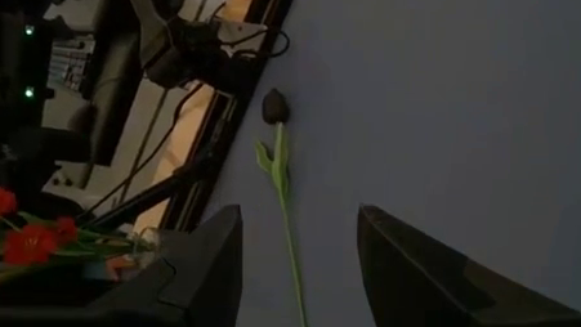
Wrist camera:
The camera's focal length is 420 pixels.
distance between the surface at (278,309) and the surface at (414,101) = 0.275 metres
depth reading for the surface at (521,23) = 0.374 metres
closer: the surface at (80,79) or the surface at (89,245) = The surface at (89,245)
